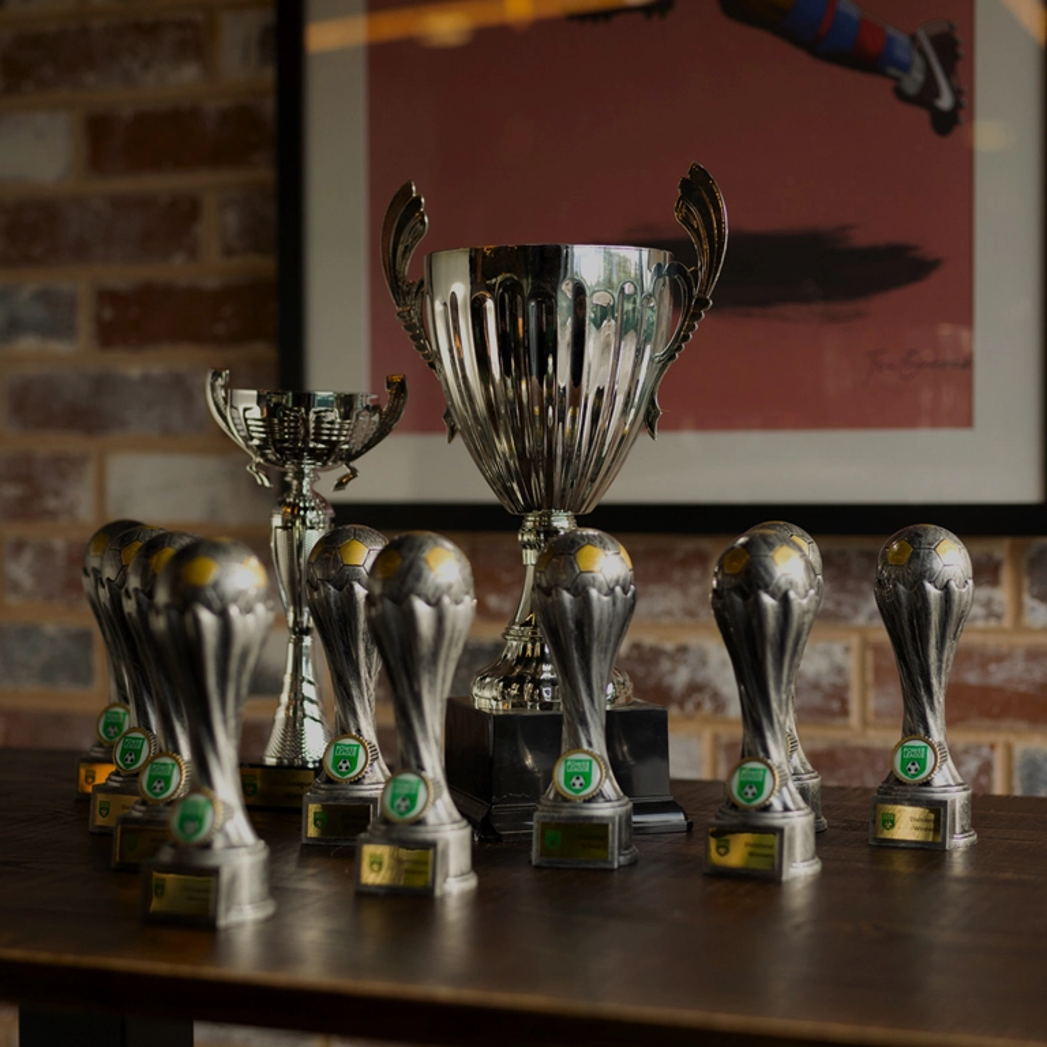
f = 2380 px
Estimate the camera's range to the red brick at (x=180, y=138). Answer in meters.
Around 2.206 meters.
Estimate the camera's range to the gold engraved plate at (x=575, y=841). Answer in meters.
Around 1.369 meters.
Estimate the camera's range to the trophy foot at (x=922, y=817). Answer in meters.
Around 1.421 meters.
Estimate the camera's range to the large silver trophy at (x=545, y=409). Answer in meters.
Around 1.504 meters.
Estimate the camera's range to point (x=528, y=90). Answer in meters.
Around 2.055 meters.
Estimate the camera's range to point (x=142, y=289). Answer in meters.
Around 2.225 meters.
